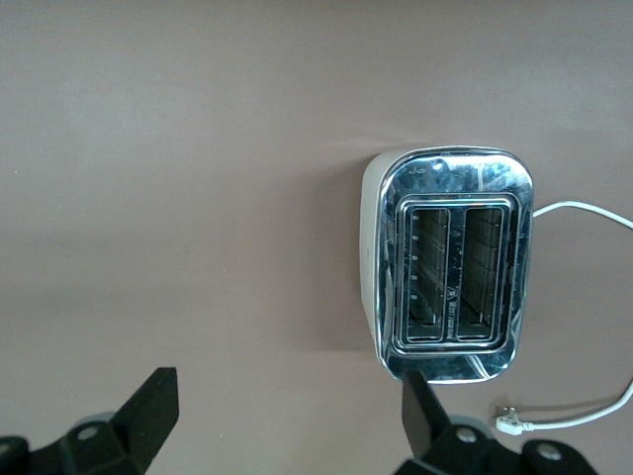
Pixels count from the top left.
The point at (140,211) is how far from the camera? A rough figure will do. Roughly 548 millimetres from the viewpoint.
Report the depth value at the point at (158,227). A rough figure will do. The depth is 553 millimetres.
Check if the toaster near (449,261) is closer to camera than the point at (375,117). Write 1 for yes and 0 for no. 1
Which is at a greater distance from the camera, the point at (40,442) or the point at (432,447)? The point at (40,442) lies farther out.
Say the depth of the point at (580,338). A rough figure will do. About 592 millimetres from the camera.
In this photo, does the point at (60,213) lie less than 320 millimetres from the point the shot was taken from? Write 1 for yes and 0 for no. 0
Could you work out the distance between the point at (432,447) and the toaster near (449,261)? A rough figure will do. I'd say 295 millimetres.
